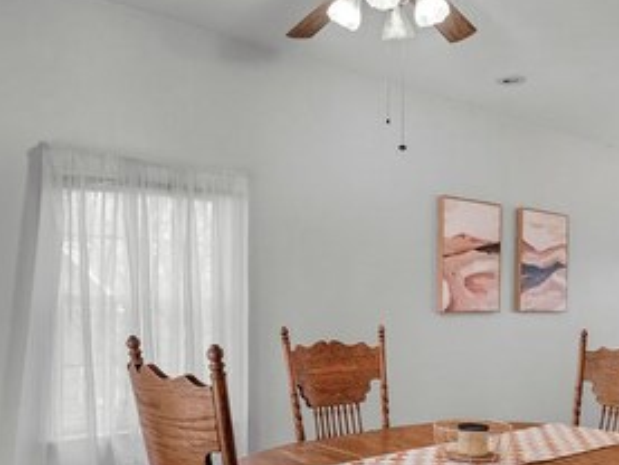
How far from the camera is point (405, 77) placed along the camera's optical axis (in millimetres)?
4206

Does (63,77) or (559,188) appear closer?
(63,77)

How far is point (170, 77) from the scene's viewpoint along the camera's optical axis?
3.56 meters

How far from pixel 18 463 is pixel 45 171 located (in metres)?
1.27

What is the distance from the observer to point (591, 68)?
3.84 metres

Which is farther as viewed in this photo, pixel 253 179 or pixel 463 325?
pixel 463 325

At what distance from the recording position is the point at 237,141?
370 cm

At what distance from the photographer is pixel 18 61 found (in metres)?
3.22

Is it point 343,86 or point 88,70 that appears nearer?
point 88,70

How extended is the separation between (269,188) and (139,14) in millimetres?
1028

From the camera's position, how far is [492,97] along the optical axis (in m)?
4.48

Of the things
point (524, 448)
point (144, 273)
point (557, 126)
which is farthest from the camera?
point (557, 126)

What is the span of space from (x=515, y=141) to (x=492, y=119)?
274 mm

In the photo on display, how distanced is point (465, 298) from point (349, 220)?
108cm

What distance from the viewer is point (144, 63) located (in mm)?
3499

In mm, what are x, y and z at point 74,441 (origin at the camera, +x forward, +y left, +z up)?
(3032, 1033, -951)

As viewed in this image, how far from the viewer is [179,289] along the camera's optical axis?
3.34 m

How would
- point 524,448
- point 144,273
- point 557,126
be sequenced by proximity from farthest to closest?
point 557,126 → point 144,273 → point 524,448

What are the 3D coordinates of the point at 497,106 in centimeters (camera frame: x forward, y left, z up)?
(466, -136, 89)

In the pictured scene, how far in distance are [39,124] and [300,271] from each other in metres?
1.45

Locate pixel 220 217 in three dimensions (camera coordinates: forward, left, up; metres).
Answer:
(3.48, 0.43, 0.06)

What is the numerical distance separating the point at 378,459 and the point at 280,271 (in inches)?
74.0

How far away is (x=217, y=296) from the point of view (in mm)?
3418
